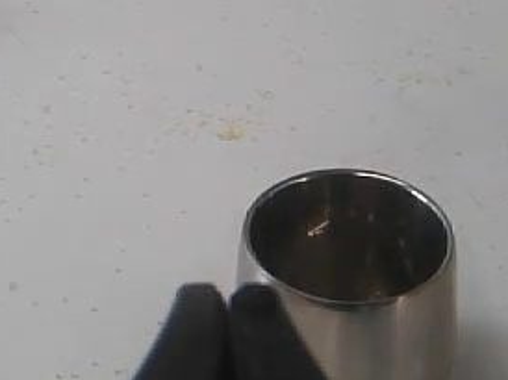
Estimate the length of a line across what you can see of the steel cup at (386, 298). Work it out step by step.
Physical span: about 8.3 cm
Edge pixels: (284, 181), (449, 370)
Span in the image = sqrt((449 - 284)^2 + (370 - 181)^2) = 251 px
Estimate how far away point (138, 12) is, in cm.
60.8
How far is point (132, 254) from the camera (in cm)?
39.3
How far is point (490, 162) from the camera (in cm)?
44.3
